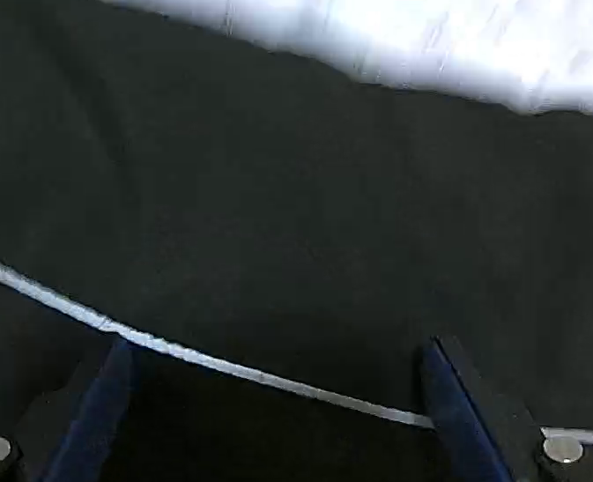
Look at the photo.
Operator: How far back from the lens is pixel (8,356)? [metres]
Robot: I'd say 0.113 m.
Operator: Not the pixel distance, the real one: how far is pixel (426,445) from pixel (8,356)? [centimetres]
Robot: 9.7 cm or so.
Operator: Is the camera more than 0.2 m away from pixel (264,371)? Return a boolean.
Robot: False
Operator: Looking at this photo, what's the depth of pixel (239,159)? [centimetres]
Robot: 14.4 cm, roughly.
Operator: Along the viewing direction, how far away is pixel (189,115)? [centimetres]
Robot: The depth is 15.0 cm.
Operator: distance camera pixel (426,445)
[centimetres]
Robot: Depth: 11.2 cm.
